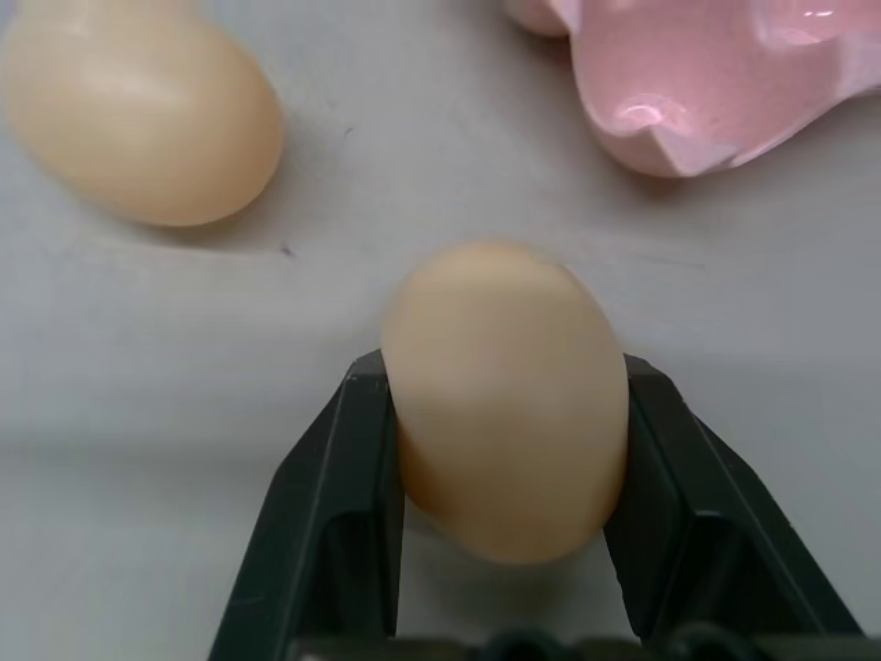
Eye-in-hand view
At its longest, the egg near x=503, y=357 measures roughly 0.05 m.
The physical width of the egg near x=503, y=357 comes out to 0.03 m.
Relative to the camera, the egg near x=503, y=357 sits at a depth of 0.07 m.
